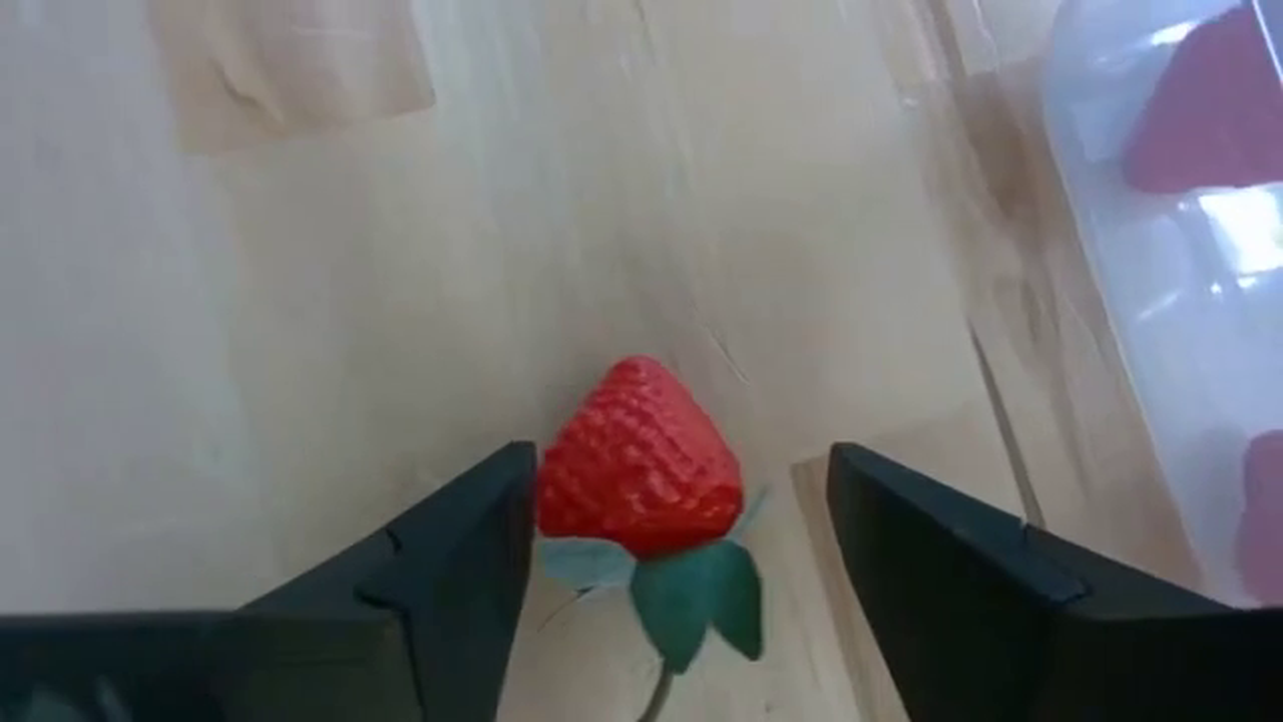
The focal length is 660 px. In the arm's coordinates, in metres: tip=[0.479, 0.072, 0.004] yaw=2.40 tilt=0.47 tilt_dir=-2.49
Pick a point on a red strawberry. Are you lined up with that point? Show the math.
Red strawberry: at (638, 482)
Going straight down, the gripper lands at: (702, 474)
Error right in the image ≈ -0.011 m
Error up in the image ≈ -0.001 m
Image right, in the arm's axes = (cos(yaw), sin(yaw)) = (cos(2.40), sin(2.40)) = (-0.737, 0.675)
Image up, in the arm's axes = (-sin(yaw), cos(yaw)) = (-0.675, -0.737)
Move = error right * image right + error up * image up = -0.011 * (-0.737, 0.675) + (-0.001) * (-0.675, -0.737) = (0.009, -0.007) m
Goal = tip + move = (0.479, 0.072) + (0.009, -0.007) = (0.488, 0.065) m
Length of the move = sqrt(0.009^2 + (-0.007)^2) = 0.011 m
Lined up (within 0.02 m)? 0.011 < 0.02, so yes
